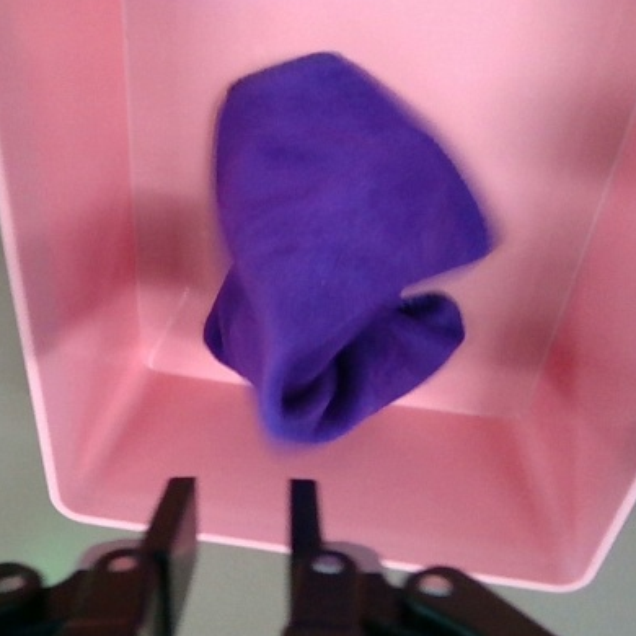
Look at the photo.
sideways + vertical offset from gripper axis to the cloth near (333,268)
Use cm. 3.0cm to the right / 5.7cm up.
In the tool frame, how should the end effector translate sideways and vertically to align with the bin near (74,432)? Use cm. 8.6cm to the left / 2.2cm down.
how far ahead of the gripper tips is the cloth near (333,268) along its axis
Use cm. 9.7cm.
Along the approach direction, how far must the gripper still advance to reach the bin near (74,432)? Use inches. 4.9in.
